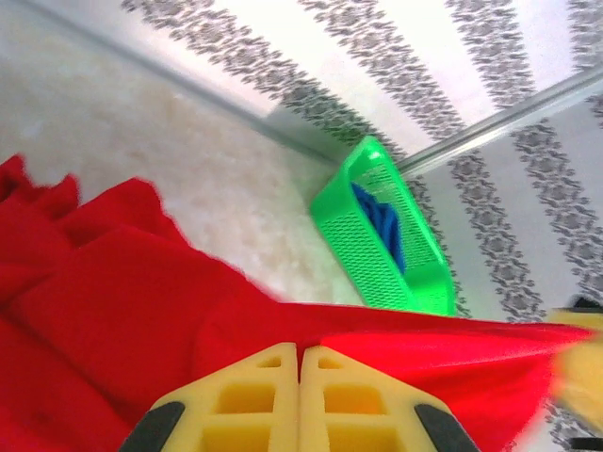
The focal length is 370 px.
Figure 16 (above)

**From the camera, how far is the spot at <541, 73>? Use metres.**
0.664 metres

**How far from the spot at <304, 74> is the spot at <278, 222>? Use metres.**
0.225 metres

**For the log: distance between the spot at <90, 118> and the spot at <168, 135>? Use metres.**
0.089 metres

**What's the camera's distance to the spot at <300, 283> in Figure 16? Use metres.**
0.526 metres

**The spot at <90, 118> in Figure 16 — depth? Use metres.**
0.358 metres

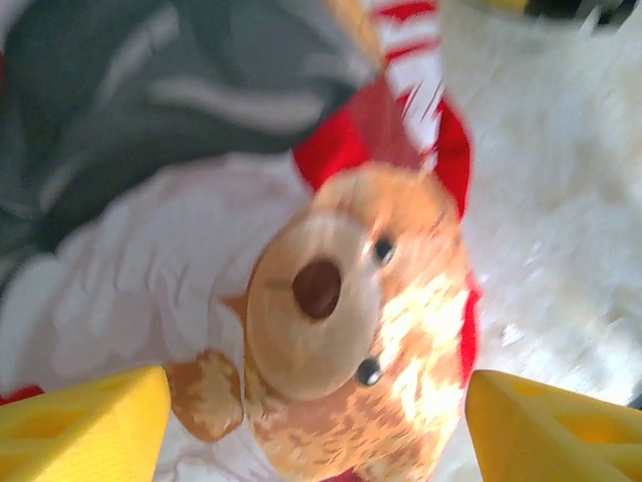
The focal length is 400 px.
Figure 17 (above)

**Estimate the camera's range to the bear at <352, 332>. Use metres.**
0.125 metres

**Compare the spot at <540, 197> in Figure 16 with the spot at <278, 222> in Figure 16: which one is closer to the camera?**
the spot at <278, 222> in Figure 16

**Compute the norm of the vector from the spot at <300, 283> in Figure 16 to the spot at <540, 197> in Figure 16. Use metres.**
0.533 metres

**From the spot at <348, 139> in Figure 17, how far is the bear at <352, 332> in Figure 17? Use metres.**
0.060 metres

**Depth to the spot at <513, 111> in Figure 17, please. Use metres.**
0.234 metres

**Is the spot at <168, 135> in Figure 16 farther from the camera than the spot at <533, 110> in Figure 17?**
yes

